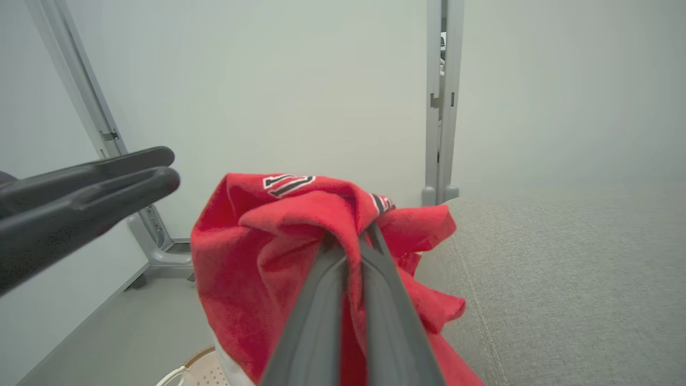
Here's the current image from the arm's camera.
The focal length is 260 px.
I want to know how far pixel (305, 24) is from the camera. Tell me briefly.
Around 648 mm.
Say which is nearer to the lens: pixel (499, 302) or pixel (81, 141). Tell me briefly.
Going with pixel (499, 302).
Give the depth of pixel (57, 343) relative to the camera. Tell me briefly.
Estimated at 600 mm.
